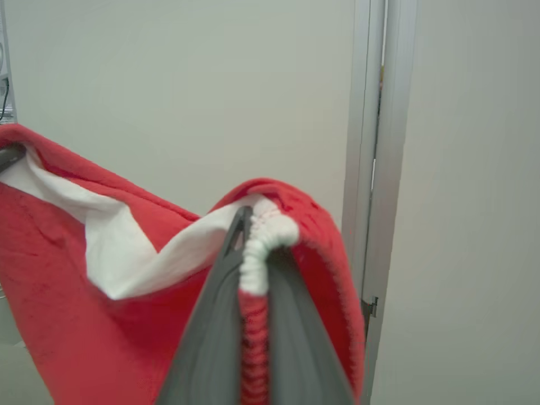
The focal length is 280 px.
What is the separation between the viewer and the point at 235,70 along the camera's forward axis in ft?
1.460

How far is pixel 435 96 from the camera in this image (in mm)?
302

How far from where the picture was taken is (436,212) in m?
0.332

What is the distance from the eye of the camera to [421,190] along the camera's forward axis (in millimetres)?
327

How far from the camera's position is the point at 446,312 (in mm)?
366

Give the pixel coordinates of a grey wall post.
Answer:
[382, 141]

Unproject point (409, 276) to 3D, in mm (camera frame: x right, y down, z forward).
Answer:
(178, 94, 358)

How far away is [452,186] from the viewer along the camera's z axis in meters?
0.321

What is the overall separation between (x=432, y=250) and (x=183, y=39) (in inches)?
19.86

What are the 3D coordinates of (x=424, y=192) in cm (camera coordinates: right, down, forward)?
(18.0, -1.2, 32.7)

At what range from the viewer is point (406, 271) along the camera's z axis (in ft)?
1.173

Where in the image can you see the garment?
(85, 314)

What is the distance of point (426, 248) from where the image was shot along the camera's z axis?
0.347 meters
